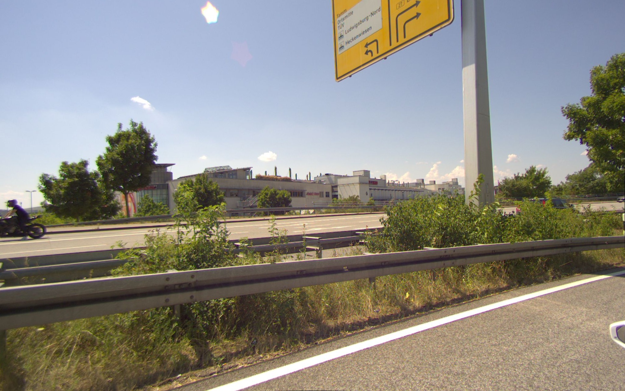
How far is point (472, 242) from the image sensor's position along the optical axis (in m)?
6.24

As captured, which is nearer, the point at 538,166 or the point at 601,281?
the point at 601,281

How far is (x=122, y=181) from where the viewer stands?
25.1 meters

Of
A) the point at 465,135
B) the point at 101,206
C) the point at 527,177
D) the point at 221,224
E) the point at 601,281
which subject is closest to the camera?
the point at 221,224

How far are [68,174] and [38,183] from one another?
106 inches

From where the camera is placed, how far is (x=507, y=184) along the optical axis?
5473cm

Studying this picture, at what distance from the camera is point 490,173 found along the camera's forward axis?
770 centimetres

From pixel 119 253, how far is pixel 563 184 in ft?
242

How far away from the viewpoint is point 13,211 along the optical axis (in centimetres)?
1326

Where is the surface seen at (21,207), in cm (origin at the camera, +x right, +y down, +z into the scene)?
(-1235, 38, 1351)

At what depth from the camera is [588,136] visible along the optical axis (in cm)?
1306

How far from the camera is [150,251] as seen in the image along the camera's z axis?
29.1 ft

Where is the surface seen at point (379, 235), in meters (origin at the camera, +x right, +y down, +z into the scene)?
(1.23, 0.68, 6.09)

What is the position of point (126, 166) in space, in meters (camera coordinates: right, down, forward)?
(-14.63, -2.28, 24.82)

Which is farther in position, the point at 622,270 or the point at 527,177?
the point at 527,177

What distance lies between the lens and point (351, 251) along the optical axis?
5939 millimetres

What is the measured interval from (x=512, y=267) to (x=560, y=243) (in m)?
2.06

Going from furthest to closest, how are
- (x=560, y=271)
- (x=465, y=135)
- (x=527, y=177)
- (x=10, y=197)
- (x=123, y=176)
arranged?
(x=527, y=177), (x=123, y=176), (x=10, y=197), (x=465, y=135), (x=560, y=271)

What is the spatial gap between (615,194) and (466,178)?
71699 millimetres

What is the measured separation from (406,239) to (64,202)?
1264 inches

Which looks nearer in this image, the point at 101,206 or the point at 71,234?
the point at 71,234

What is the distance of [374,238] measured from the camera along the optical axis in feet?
18.7

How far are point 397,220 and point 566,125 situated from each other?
15.0 metres
